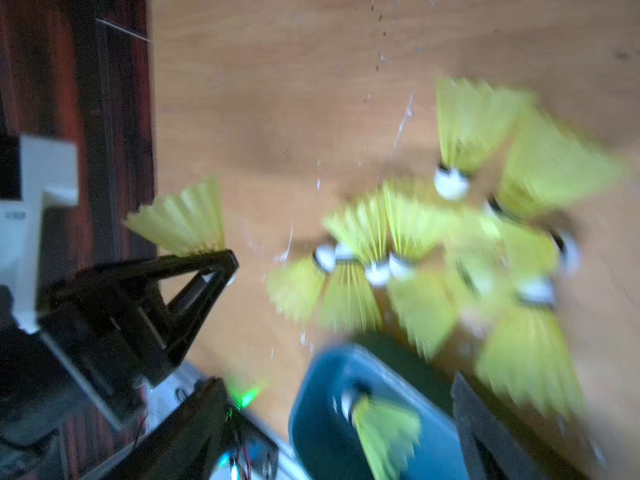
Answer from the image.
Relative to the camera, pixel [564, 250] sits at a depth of 17.2 centimetres.
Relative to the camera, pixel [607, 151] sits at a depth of 16.6 centimetres.
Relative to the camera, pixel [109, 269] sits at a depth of 14.5 centimetres.
